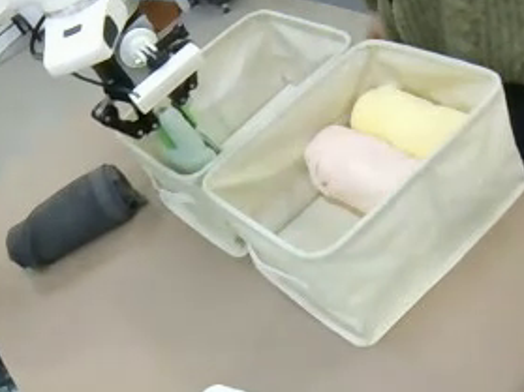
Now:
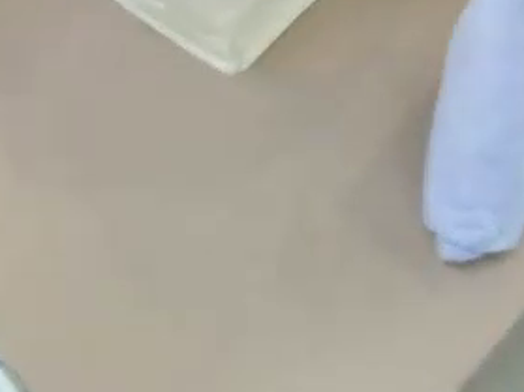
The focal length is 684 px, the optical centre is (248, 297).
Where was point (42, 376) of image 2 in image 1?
out of view
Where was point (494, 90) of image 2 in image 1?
out of view
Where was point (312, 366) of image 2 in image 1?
out of view
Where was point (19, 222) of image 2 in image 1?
out of view
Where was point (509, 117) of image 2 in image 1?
out of view
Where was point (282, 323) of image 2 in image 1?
out of view
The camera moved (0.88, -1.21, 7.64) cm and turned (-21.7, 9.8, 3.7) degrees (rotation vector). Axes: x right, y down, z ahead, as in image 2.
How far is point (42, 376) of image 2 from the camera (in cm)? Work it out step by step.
In image 1: out of view, so can't triangulate
Depth by eye: about 58.8 cm
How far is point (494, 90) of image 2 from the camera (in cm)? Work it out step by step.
In image 1: out of view, so can't triangulate
Depth by eye: about 41.7 cm
